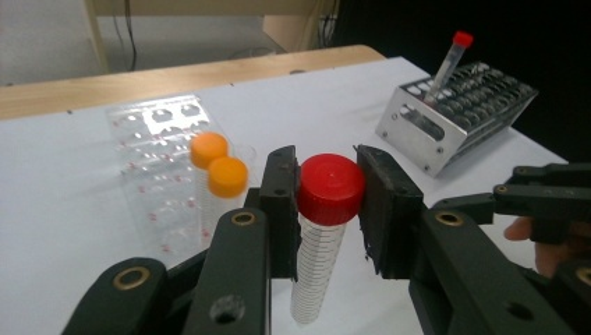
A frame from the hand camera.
the metal rack @ (453,110) z distance from camera	36cm
deeper object, the red-capped tube @ (321,236) vs the spot at pixel (544,193)	the spot at pixel (544,193)
closest to lens, the spot at pixel (435,184) or the spot at pixel (298,41)	the spot at pixel (435,184)
nearest to cam (the spot at pixel (388,30)|the spot at pixel (187,39))	the spot at pixel (388,30)
